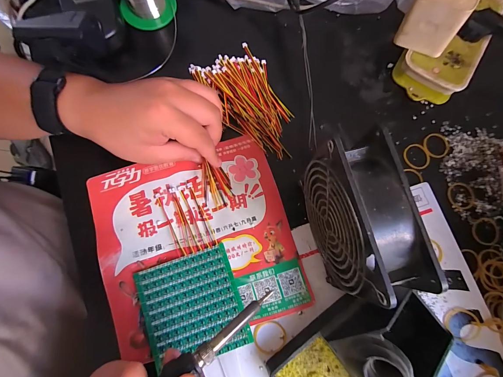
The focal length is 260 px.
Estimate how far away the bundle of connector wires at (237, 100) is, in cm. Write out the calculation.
Edges: (219, 55), (287, 155)
Real span ≈ 14.0 cm
Span in the image = √((287 - 219)² + (155 - 55)²) = 121 px
Depth = focal length × real span / span in the image = 260 × 14.0 / 121 = 30.1 cm
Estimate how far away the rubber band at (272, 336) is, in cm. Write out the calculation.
Edges: (269, 320), (269, 356)
Real span ≈ 3.6 cm
Span in the image = 356 - 320 = 36 px
Depth = focal length × real span / span in the image = 260 × 3.6 / 36 = 26.0 cm
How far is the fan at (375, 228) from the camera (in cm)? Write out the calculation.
Edges: (331, 138), (396, 306)
Real span ≈ 15.6 cm
Span in the image = √((396 - 331)² + (306 - 138)²) = 180 px
Depth = focal length × real span / span in the image = 260 × 15.6 / 180 = 22.5 cm
